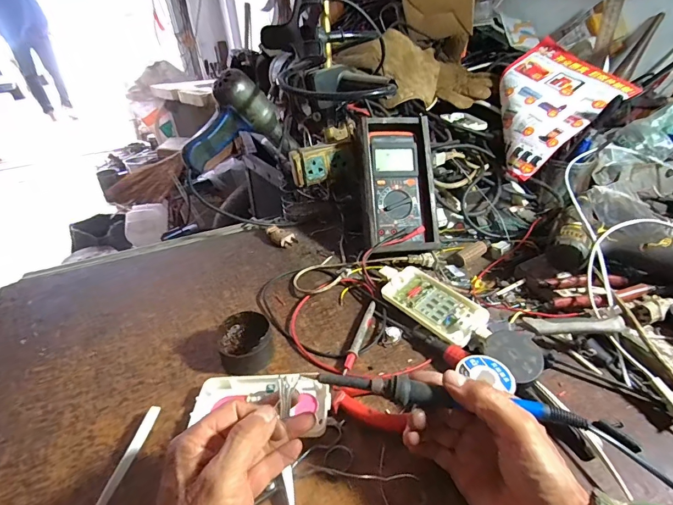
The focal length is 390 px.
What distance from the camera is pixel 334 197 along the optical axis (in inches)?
27.21

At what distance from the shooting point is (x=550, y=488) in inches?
10.04

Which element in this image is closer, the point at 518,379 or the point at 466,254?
the point at 518,379

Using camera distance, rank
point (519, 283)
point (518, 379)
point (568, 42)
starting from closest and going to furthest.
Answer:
point (518, 379) < point (519, 283) < point (568, 42)

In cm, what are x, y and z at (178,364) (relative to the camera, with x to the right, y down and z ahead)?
(-17.2, 12.2, 44.6)

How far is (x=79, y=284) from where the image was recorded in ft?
1.854

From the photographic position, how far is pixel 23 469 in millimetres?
355

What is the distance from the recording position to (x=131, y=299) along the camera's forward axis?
0.538 m

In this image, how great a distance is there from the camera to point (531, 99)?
2.296 ft

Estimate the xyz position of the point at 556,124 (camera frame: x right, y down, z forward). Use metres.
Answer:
(0.381, -0.222, 0.656)

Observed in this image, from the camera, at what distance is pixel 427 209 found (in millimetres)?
588

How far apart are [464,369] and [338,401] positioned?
12.4 centimetres

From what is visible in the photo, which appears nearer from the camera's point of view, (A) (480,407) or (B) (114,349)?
(A) (480,407)

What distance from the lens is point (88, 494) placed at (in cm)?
33.9

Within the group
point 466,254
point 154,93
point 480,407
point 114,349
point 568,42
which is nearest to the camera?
point 480,407

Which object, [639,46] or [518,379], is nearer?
[518,379]

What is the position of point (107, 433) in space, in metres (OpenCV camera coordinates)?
(-0.210, 0.166, 0.381)

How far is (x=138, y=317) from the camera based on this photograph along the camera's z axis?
509 millimetres

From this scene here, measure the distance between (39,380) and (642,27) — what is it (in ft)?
4.104

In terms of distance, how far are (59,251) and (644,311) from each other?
97.22 inches

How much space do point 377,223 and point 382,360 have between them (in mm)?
216

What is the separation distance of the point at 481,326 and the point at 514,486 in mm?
189

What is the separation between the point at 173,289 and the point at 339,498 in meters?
0.354
